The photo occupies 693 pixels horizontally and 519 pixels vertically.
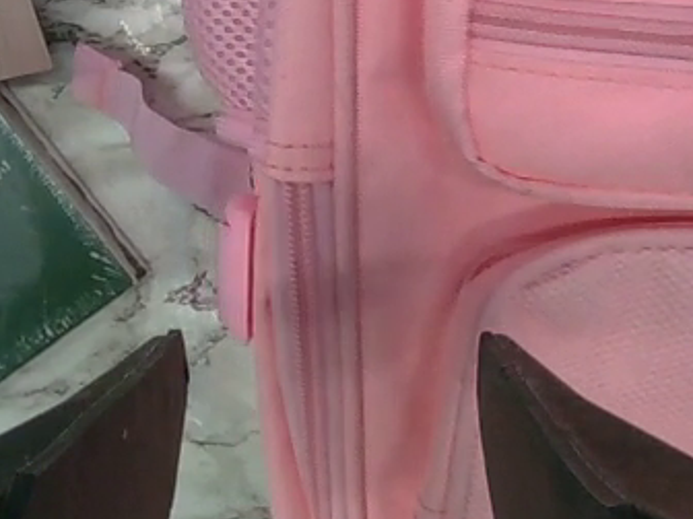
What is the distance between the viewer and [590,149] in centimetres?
15.9

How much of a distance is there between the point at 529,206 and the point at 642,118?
0.032 m

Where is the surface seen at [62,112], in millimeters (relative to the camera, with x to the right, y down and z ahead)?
(-101, -53, 288)

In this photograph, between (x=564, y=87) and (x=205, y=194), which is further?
(x=205, y=194)

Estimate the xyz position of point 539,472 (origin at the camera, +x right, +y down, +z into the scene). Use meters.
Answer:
(0.023, 0.025, 0.094)

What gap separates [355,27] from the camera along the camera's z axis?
0.154m

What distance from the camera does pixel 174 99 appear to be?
11.03 inches

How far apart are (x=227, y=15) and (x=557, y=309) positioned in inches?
4.24

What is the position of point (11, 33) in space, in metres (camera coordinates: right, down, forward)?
(-0.102, -0.069, 0.246)

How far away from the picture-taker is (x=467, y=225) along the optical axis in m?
0.179

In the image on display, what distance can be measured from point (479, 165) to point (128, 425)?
0.087 m

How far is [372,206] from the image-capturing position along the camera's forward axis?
0.566 feet

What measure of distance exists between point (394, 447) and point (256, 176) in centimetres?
7.6

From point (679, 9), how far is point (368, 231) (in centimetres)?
7.5

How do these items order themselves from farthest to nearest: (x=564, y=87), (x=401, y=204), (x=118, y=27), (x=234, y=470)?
(x=234, y=470), (x=118, y=27), (x=401, y=204), (x=564, y=87)

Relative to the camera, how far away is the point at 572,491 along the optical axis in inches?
3.13

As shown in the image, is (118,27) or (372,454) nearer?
(372,454)

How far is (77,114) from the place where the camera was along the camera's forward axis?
287mm

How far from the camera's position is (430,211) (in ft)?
0.577

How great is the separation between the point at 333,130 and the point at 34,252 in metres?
0.170

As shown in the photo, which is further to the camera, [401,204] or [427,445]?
[427,445]

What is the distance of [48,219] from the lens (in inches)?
11.27

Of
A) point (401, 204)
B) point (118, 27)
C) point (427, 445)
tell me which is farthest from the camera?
point (118, 27)
